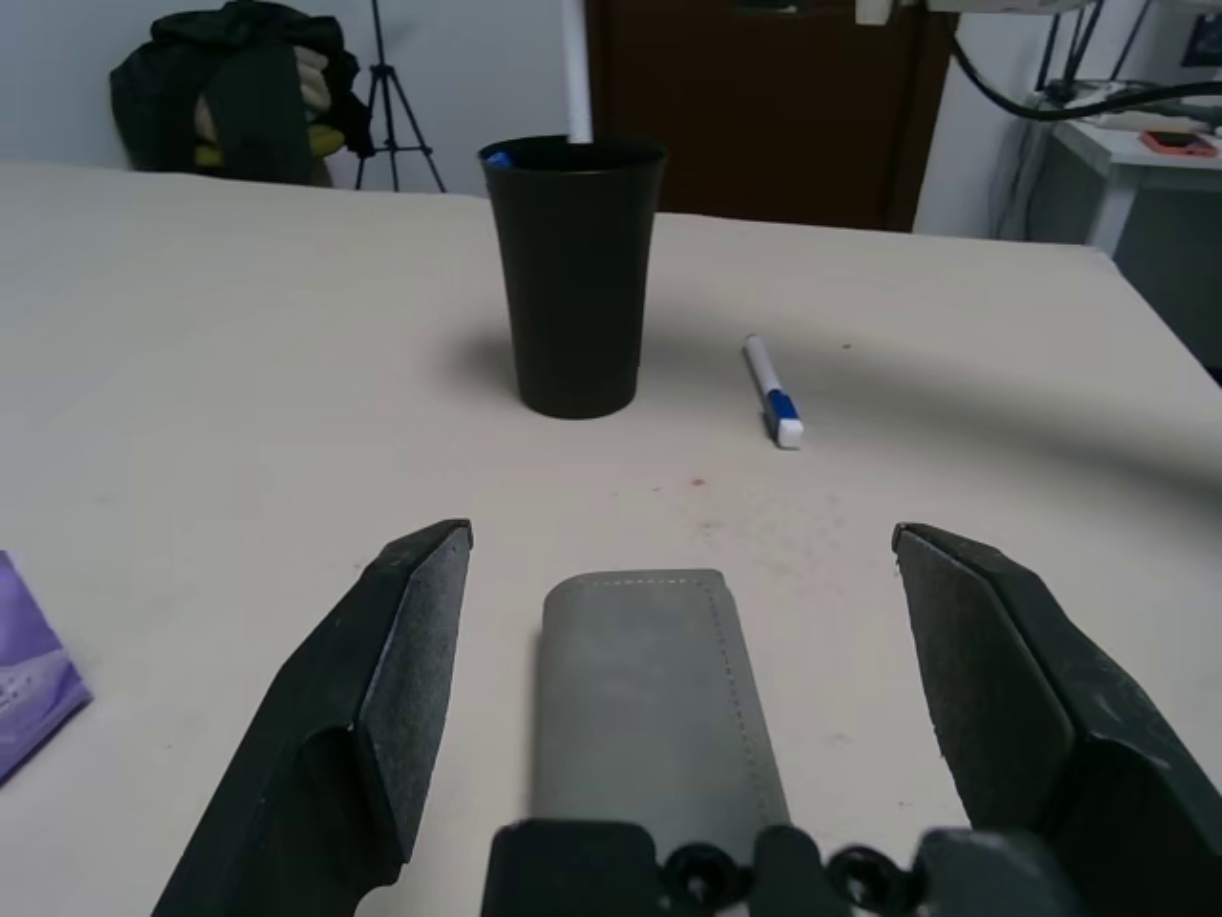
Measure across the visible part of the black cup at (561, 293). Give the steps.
Real size ≈ 12.8 cm
Endpoints: (553, 415), (573, 144)
Apparent size = sqrt((573 - 553)^2 + (415 - 144)^2) = 272 px
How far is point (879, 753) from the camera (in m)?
0.204
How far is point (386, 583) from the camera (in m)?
0.096
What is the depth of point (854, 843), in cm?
18.3
